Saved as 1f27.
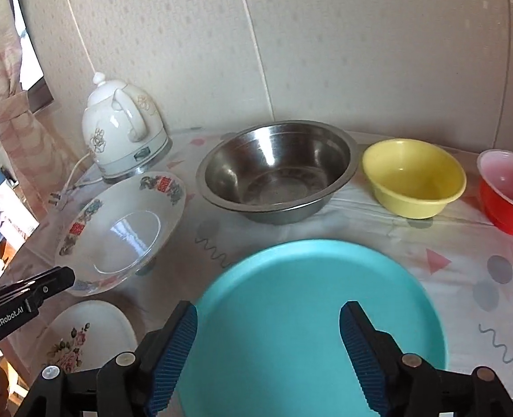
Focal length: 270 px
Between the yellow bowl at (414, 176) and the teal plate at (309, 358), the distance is nine inches.
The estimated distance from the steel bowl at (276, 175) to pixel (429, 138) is ten inches.
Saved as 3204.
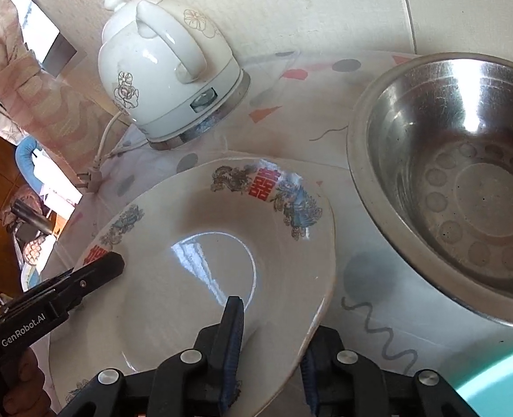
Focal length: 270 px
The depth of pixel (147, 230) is eight inches.
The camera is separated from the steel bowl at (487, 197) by five inches.
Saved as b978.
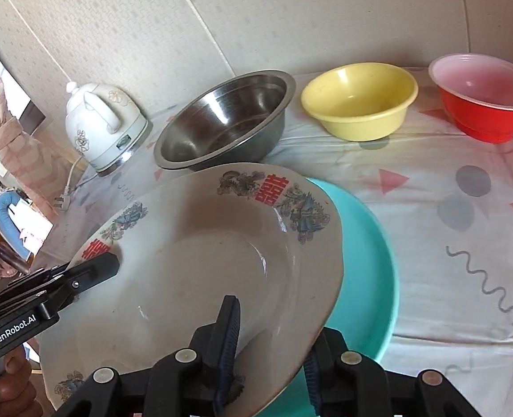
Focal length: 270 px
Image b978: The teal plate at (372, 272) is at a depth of six inches.
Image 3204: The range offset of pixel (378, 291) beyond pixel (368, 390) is three inches.
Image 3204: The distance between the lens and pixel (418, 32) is eight inches.
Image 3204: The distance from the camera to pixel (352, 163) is five inches.
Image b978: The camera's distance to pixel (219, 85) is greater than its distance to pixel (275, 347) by ten inches.
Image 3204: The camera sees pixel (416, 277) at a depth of five inches.
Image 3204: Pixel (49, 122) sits fifteen inches from the camera.
